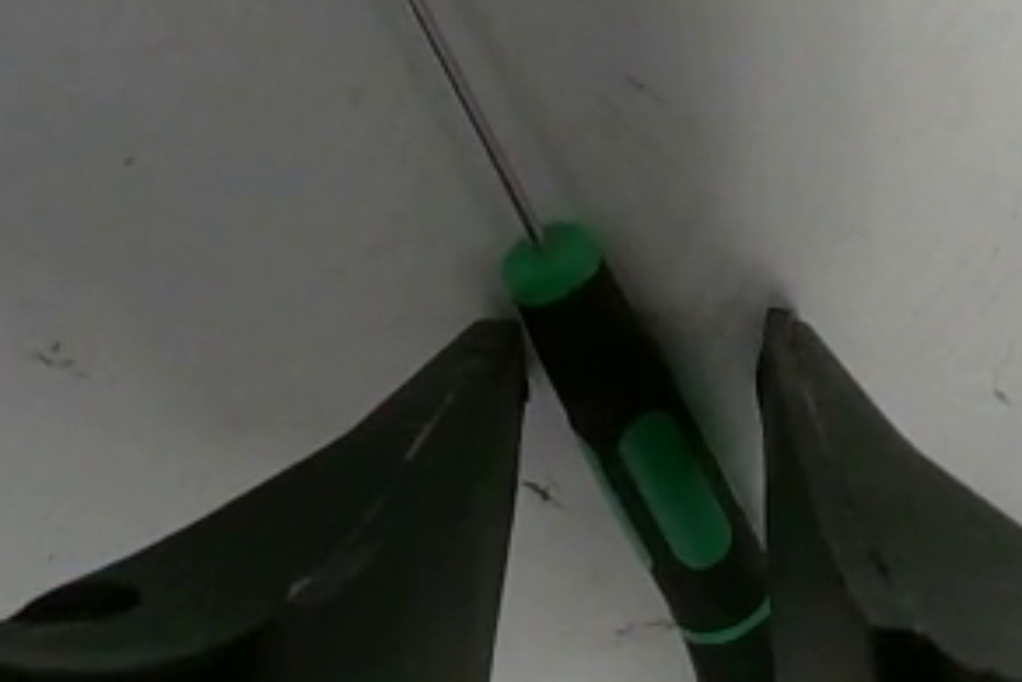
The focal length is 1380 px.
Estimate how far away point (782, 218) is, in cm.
14.0
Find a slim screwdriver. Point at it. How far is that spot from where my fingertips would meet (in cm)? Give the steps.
Where the fingertips would meet: pixel (639, 341), depth ≈ 14.9 cm
Slim screwdriver: pixel (607, 368), depth ≈ 14.1 cm
Ahead = object depth - fingertip depth = 14.1 - 14.9 = -0.8 cm
Right of the fingertips ≈ -0.3 cm
Down from the fingertips ≈ 0.2 cm
Distance = √(ahead² + right² + down²) = √((-0.8)² + (-0.3)² + 0.2²) = 0.9 cm
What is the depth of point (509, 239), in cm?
14.2
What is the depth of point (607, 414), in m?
0.142
